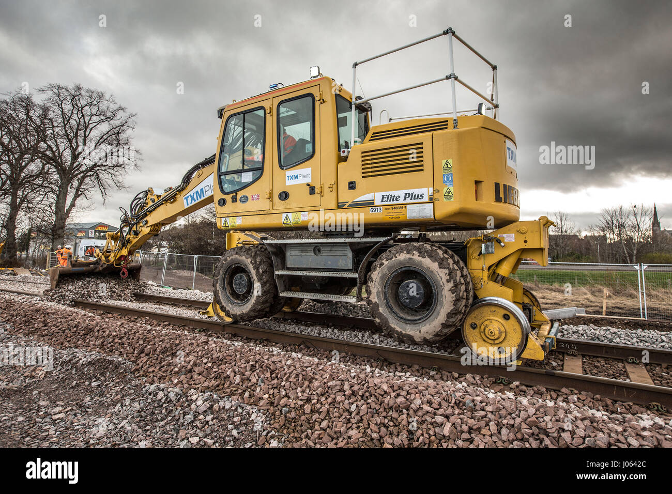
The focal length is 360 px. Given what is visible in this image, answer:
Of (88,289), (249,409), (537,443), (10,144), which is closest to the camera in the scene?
(537,443)

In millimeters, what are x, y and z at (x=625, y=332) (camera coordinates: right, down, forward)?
(5101, 1506, 6359)

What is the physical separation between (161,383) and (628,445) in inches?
176

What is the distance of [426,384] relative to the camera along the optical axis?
12.1 ft

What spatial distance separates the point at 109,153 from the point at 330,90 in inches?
1014

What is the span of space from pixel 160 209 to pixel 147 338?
4.04 meters

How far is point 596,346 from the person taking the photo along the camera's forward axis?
5238 millimetres

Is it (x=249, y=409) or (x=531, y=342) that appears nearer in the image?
(x=249, y=409)

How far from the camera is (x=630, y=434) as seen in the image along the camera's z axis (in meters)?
2.75

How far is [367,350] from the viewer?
5012 millimetres

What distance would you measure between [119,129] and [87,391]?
2652cm

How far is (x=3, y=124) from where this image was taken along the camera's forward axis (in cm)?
2212

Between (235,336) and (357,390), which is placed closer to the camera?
(357,390)

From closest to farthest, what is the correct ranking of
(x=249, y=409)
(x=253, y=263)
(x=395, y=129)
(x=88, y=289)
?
(x=249, y=409) → (x=395, y=129) → (x=253, y=263) → (x=88, y=289)

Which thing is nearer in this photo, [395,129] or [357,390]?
[357,390]

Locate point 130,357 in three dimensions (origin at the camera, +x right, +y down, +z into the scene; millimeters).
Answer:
(-2818, 1520, 4953)

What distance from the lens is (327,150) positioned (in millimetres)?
5281

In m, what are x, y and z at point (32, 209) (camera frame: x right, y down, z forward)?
(-19.16, -2.37, 22.83)

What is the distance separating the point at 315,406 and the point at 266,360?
3.96ft

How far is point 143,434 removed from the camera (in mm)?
3277

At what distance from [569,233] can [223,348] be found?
37906 millimetres

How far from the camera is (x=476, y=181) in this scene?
4.45m

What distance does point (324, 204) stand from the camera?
5262 millimetres
